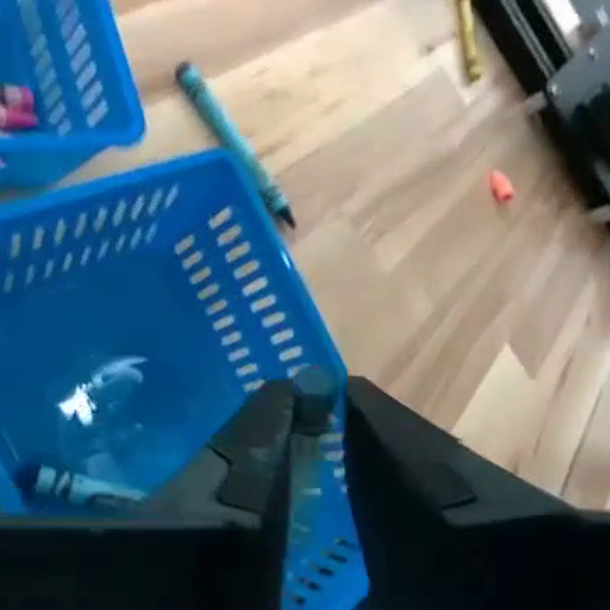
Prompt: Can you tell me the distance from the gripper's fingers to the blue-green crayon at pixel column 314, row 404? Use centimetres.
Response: About 1.2 centimetres from the blue-green crayon at pixel column 314, row 404.

